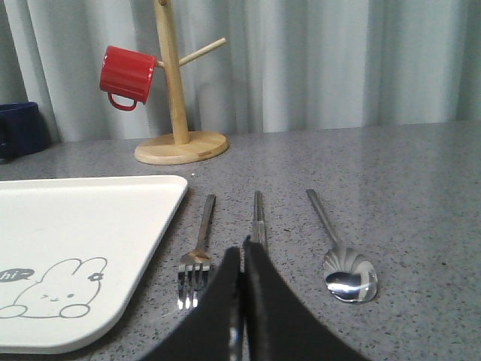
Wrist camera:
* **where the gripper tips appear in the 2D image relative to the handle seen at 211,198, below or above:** below
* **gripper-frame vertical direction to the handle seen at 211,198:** down
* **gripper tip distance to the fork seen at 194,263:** 16.6 cm
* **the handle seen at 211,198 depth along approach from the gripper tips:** 27.9 cm
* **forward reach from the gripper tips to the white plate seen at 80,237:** 21.0 cm
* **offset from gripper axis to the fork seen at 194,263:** 3.7 cm left and 8.9 cm down
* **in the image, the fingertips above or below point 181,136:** below
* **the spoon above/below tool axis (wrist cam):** 8.8 cm down
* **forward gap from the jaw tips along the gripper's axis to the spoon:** 12.2 cm
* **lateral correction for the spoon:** 7.4 cm right
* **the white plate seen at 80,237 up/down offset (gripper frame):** 11.1 cm down
